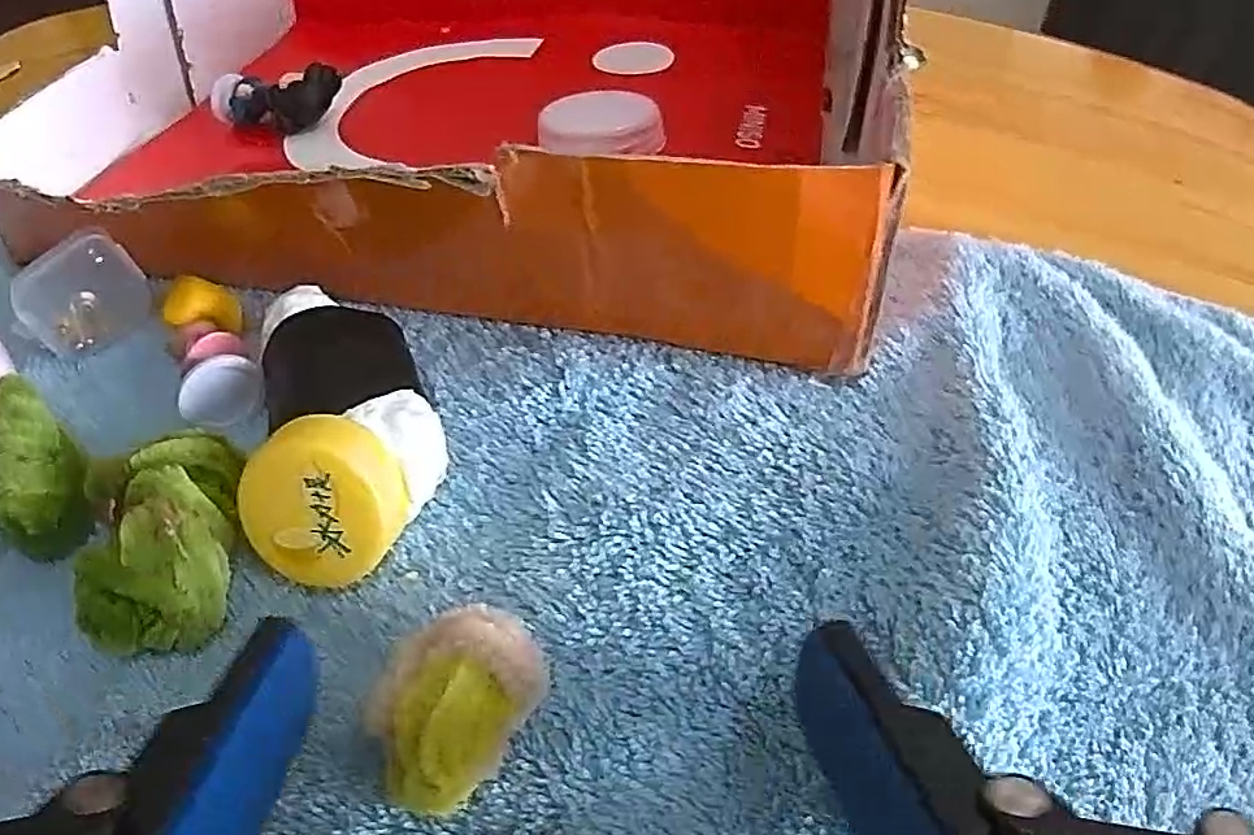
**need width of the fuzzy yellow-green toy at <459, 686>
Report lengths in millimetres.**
about 22 millimetres

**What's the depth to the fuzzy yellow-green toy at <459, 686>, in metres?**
about 0.114 metres

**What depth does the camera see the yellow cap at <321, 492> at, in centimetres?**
about 13.3 centimetres

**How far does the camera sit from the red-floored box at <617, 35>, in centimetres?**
about 31.4 centimetres

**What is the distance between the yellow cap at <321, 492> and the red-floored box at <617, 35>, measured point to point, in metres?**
about 0.262 metres

